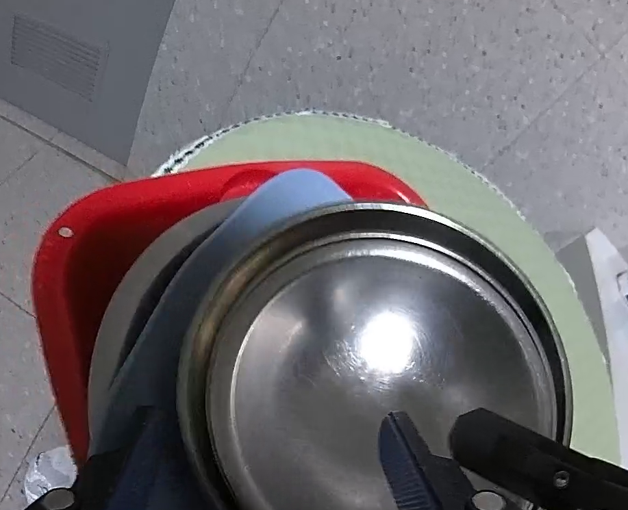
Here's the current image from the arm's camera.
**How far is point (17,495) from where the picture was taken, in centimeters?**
90.0 cm

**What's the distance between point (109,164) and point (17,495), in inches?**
52.6 in

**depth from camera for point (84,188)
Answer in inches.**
60.6 in

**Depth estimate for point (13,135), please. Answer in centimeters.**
147.8 cm

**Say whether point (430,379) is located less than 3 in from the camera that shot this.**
No

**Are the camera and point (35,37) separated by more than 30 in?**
Yes

